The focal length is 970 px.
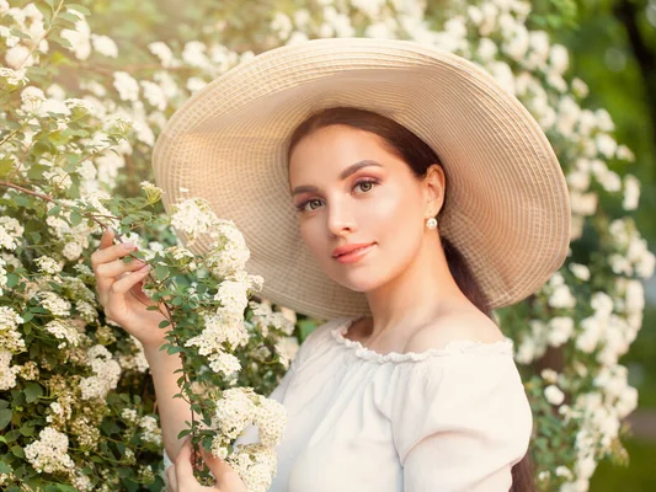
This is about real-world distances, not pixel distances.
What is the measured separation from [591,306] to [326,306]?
4.55 ft

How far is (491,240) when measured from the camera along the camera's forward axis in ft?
8.64

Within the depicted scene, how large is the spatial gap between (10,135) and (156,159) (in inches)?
19.0

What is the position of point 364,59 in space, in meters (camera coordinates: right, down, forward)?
(0.08, -0.42, 2.18)

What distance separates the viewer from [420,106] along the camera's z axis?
2.37 metres

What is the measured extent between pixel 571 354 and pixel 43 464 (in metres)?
2.34

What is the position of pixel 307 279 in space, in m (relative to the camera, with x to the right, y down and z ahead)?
(-0.06, 0.10, 2.87)

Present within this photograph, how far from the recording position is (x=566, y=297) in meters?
3.63

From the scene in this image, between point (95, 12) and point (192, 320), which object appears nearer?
point (192, 320)

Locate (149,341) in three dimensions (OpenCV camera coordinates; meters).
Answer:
(-0.41, 0.22, 2.23)

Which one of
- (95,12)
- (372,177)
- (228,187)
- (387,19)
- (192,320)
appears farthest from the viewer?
(387,19)

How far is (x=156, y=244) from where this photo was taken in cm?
245

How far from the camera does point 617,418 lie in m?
3.69

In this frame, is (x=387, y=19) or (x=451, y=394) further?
(x=387, y=19)

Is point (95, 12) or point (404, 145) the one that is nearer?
point (404, 145)

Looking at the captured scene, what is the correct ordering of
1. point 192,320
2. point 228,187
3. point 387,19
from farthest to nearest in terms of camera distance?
point 387,19 → point 228,187 → point 192,320

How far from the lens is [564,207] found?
95.3 inches

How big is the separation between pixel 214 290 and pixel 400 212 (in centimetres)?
53

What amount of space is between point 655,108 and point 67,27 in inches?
388

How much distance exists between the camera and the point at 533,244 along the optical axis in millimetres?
2537

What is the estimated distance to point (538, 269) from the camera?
2.61 m

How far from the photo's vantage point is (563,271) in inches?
152

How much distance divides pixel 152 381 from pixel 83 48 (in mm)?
1090
